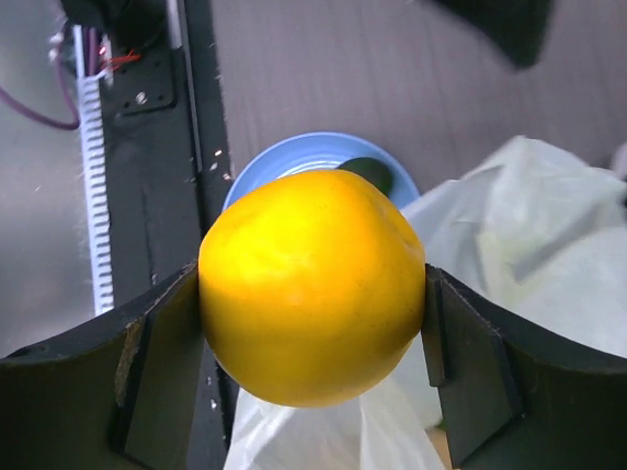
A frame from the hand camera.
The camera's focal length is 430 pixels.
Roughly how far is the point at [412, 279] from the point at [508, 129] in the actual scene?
Somewhere around 14 in.
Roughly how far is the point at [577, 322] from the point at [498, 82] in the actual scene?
Somewhere around 11 in.
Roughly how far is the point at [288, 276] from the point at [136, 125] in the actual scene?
Somewhere around 17 in.
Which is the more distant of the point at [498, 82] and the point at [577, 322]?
Looks like the point at [498, 82].
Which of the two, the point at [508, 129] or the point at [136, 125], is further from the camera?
The point at [136, 125] sits farther back.
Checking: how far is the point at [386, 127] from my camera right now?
I'd estimate 17 in.
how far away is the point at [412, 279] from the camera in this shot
I'd say 5 in.
